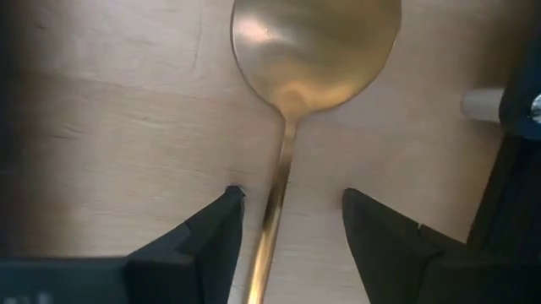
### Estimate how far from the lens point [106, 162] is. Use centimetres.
Roughly 9.6 cm.

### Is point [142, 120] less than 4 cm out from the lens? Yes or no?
No.

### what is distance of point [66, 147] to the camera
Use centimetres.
Roughly 9.4 cm.

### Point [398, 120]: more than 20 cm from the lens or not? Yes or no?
No.

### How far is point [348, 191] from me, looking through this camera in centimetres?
Roughly 10.0 cm.

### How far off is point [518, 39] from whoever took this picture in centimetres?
Roughly 10.0 cm.

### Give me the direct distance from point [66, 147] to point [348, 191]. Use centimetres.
Roughly 10.0 cm.

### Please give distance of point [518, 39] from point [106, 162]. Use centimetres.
Roughly 15.6 cm.

